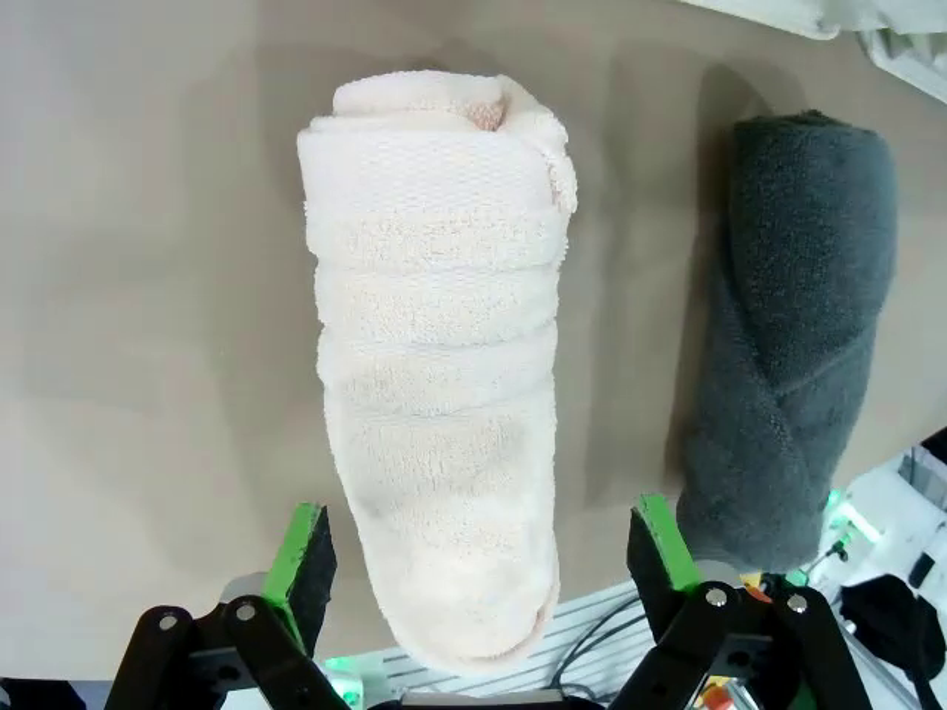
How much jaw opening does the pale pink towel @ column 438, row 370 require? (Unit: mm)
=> 68 mm
